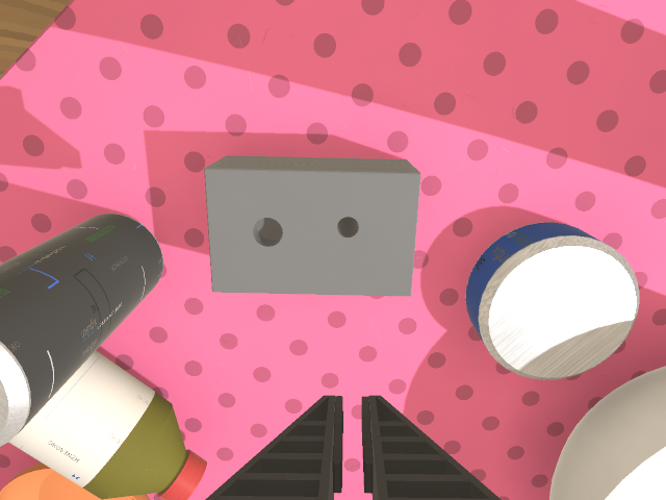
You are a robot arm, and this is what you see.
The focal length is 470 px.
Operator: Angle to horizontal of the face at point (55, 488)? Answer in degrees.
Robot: Around 0 degrees
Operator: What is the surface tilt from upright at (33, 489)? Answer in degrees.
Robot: Around 62 degrees
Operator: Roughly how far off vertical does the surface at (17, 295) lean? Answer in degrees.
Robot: Around 0 degrees
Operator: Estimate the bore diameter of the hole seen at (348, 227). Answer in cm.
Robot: Around 1.0 centimetres
